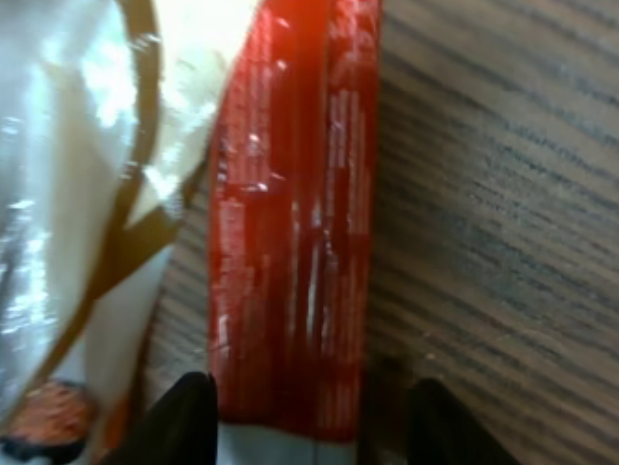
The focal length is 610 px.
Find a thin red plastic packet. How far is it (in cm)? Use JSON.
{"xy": [296, 132], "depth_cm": 9.9}
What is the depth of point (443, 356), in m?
0.109
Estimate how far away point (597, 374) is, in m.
0.105
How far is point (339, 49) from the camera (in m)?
0.099
